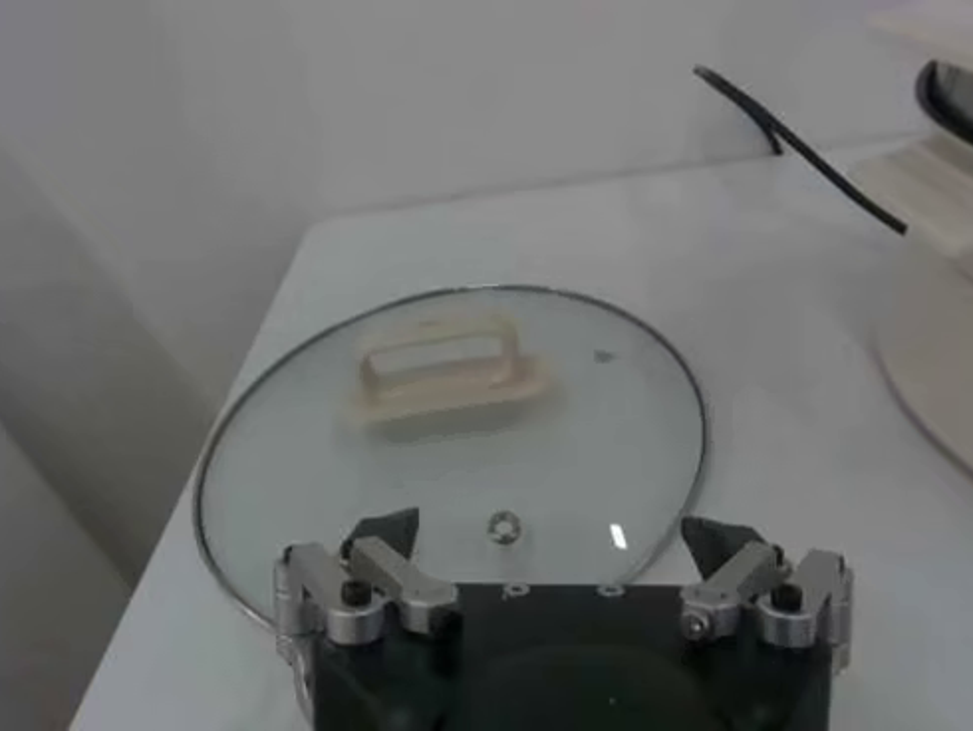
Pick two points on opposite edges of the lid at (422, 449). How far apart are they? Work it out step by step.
True size ≈ 27.9 cm
Edges: (199, 476), (704, 416)
Size in pixels = √((704 - 199)² + (476 - 416)²) = 509 px
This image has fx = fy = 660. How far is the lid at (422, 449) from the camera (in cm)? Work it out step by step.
Distance = focal length · true size / size in pixels = 660 · 27.9 / 509 = 36.2 cm
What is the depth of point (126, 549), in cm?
88.0
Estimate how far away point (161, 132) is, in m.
0.568
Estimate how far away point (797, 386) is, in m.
0.371
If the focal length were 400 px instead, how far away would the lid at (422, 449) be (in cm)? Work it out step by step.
Distance = focal length · true size / size in pixels = 400 · 27.9 / 509 = 21.9 cm
